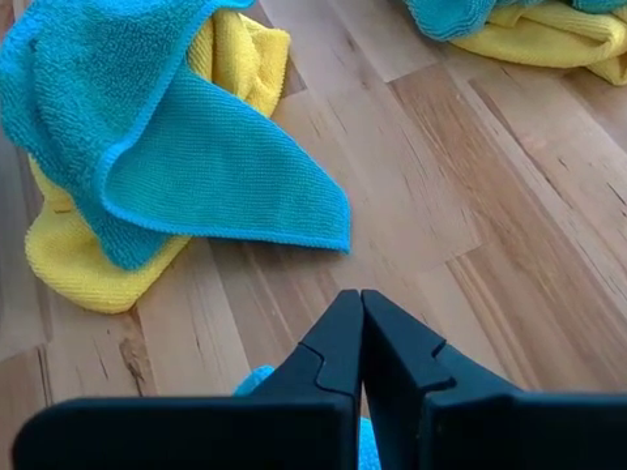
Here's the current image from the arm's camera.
<question>depth from camera for the spot at (x=188, y=152)</question>
<answer>8.0 inches</answer>
<question>Of the two, the spot at (x=252, y=308) and the spot at (x=355, y=142), which is closest to the camera?</question>
<answer>the spot at (x=252, y=308)</answer>
<question>The spot at (x=160, y=291) and the spot at (x=188, y=152): distance?</question>
<answer>2.9 inches</answer>
<question>Distance of the spot at (x=323, y=35) from the lens?</question>
<answer>11.2 inches</answer>
<question>Camera-to-spot at (x=563, y=208) range?</question>
<answer>8.3 inches</answer>
<question>Checking: how far is the spot at (x=176, y=76) from my camera right now?</question>
<answer>7.9 inches</answer>
<question>Checking: how far is the spot at (x=160, y=291) from my camera right now?</question>
<answer>8.6 inches</answer>
<question>how far apart the spot at (x=323, y=35) and the spot at (x=563, y=208)</question>
<answer>7.3 inches</answer>
